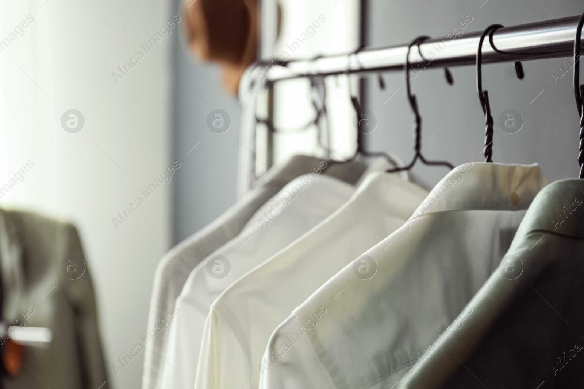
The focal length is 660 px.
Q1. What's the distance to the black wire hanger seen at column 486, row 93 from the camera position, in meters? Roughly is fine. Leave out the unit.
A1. 0.49

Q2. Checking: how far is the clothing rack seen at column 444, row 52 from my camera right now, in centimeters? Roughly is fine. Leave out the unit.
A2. 53

